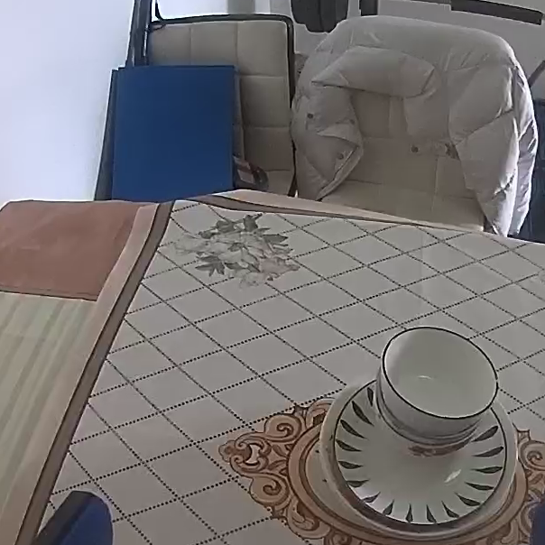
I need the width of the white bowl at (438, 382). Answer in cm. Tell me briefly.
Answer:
From the image, the width of the white bowl at (438, 382) is estimated at 10.7 cm.
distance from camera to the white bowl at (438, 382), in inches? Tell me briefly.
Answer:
Relative to the camera, the white bowl at (438, 382) sits at a depth of 20.0 in.
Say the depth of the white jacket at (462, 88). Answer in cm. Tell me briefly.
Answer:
The white jacket at (462, 88) sits 112.8 cm from the camera.
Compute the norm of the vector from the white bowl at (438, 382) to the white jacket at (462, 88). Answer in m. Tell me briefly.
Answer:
From the white bowl at (438, 382) to the white jacket at (462, 88) it is 0.891 m.
